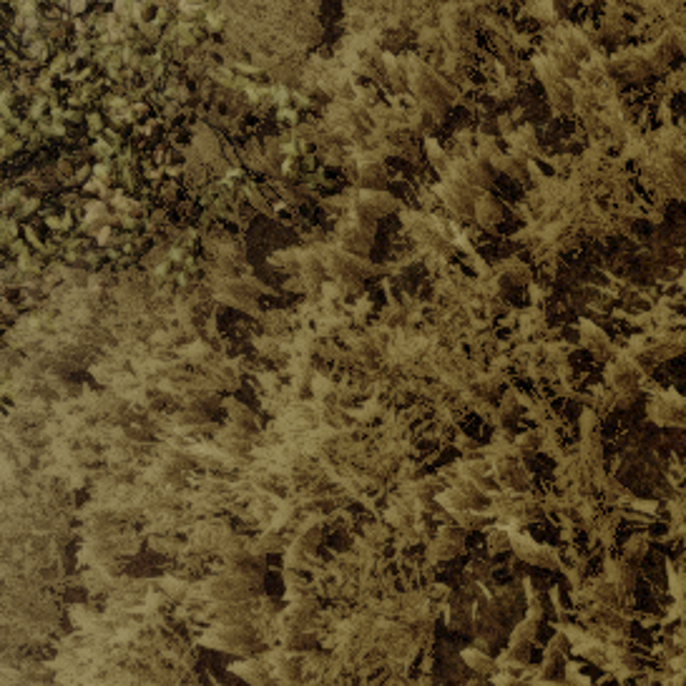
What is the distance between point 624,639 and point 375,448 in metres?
1.22

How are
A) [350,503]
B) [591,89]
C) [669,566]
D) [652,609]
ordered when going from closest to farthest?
[669,566], [652,609], [591,89], [350,503]

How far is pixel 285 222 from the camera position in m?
4.37

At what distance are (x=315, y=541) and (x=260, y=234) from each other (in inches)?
66.9

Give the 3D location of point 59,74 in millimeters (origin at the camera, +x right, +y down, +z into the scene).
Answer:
(-1092, -1037, 2914)

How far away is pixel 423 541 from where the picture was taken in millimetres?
3236

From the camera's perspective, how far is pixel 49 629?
4.54 meters

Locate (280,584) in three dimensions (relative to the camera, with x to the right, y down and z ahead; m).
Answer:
(-0.29, 1.04, 3.85)

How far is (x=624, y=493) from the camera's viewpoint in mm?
2971

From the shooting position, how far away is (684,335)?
2.68 m

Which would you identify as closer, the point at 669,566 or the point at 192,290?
the point at 669,566

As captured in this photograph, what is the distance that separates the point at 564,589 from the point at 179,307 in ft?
7.00

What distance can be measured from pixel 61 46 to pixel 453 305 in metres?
2.01

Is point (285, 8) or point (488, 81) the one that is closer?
point (488, 81)

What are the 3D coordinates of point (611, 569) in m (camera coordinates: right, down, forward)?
(0.76, 0.61, 2.45)

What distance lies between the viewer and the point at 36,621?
14.4 ft

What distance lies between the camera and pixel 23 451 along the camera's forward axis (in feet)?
16.2

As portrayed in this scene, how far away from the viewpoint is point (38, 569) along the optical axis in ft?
14.3

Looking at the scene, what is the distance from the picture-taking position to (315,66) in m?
4.35

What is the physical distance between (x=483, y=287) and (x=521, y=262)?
27 centimetres

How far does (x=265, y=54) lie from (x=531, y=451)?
2.73m

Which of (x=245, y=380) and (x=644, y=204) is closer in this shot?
(x=644, y=204)

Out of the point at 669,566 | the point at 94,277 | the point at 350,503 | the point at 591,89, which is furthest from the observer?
the point at 94,277
